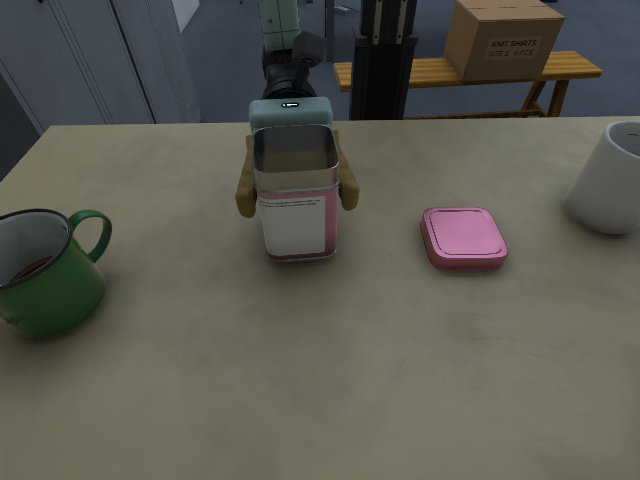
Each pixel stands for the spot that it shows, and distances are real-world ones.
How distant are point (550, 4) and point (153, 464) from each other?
471.9 centimetres

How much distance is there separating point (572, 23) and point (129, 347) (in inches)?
165.81

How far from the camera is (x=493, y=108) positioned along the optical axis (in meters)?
2.241

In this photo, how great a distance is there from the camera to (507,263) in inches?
15.18

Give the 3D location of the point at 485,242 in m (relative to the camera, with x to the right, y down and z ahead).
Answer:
(0.169, 0.003, 0.382)

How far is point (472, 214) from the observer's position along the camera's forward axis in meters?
0.411

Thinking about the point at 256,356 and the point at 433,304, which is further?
the point at 433,304

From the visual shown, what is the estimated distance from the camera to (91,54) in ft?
3.627

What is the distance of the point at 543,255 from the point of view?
39.3 centimetres

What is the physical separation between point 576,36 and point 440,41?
1.117 meters

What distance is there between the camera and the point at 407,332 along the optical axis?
33.3 centimetres

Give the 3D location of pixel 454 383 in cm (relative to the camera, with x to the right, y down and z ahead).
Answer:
(10.9, 11.6, 30.2)

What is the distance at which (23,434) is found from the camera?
0.279m

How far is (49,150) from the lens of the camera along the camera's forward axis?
531 mm

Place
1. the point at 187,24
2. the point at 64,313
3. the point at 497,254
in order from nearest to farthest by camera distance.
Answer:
1. the point at 64,313
2. the point at 497,254
3. the point at 187,24

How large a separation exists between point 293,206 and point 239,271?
0.098 m

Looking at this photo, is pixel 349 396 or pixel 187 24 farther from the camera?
pixel 187 24

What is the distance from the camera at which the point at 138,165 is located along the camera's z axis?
50.5 centimetres

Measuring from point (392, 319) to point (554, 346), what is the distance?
139 millimetres

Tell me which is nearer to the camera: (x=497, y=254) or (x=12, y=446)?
(x=12, y=446)

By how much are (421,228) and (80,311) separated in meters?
0.345

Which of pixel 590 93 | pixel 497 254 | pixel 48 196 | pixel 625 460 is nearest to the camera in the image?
pixel 625 460

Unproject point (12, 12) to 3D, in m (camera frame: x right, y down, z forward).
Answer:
(-0.673, -0.498, 0.818)
